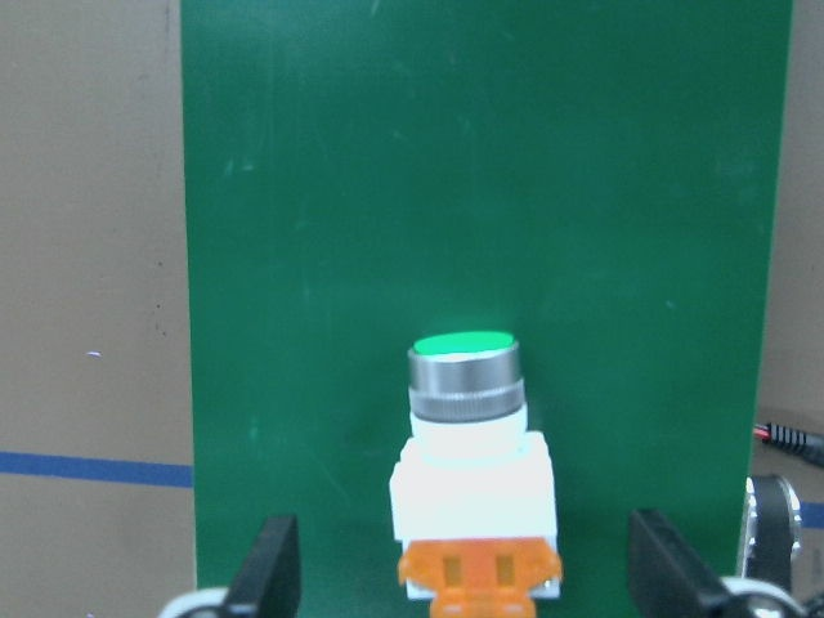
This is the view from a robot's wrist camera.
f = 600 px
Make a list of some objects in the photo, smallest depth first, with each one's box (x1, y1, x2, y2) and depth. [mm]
orange plastic part: [398, 538, 563, 618]; 129 mm
white plastic block: [390, 407, 557, 550]; 133 mm
silver metal cylinder: [408, 331, 525, 424]; 134 mm

